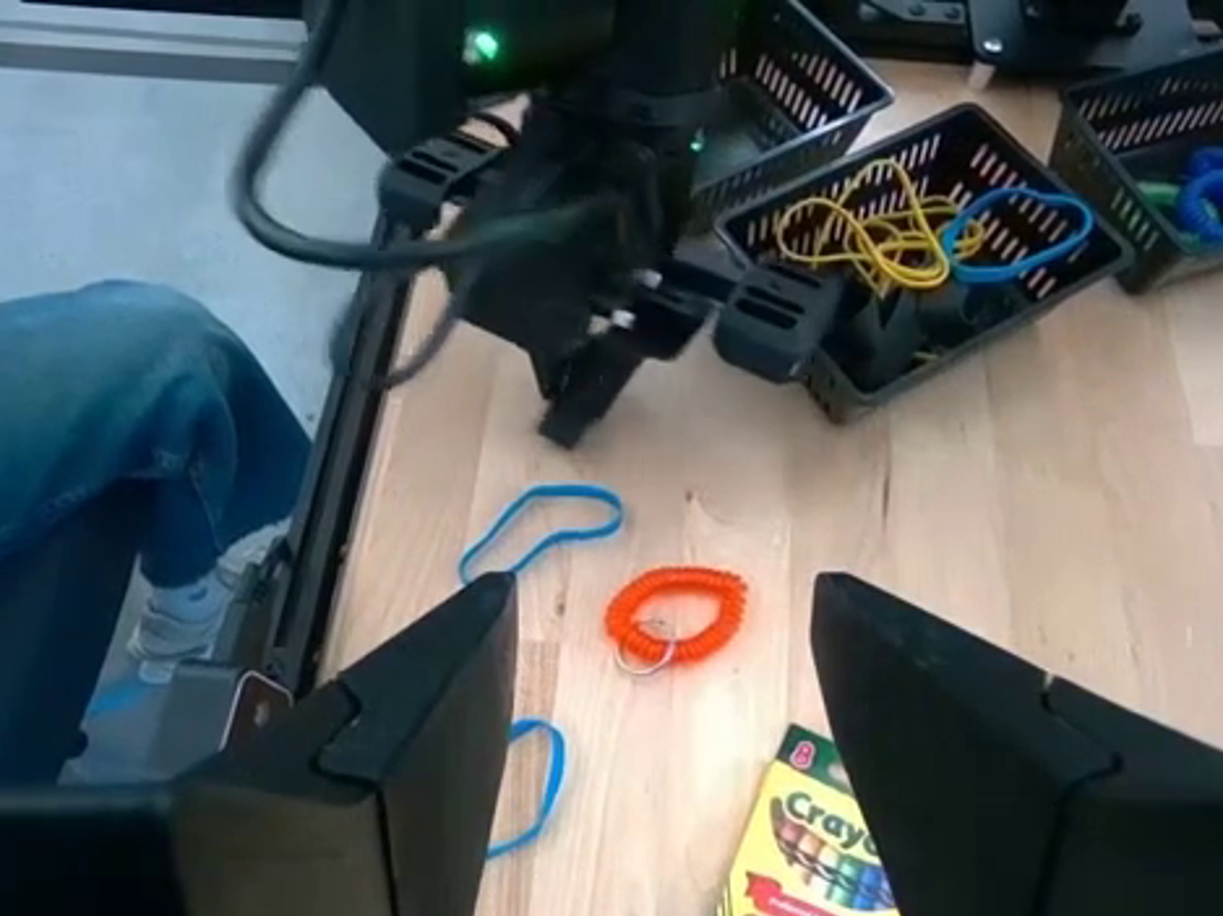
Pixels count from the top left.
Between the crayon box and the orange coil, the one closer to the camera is the crayon box.
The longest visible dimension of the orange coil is 5.6 cm.
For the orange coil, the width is 3.9 cm.
